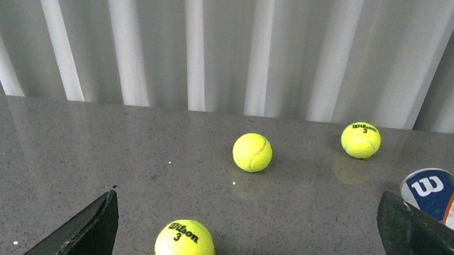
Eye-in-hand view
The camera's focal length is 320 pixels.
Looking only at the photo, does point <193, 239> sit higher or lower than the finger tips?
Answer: lower
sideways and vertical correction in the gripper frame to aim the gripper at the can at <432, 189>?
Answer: right: 25.0cm, then down: 17.2cm
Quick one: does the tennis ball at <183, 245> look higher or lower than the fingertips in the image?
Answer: lower
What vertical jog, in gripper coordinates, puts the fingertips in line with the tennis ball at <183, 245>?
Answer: down: 20.7cm
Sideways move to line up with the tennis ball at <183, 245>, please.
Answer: left: 4.4cm
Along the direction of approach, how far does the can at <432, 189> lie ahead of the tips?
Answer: approx. 21.8cm
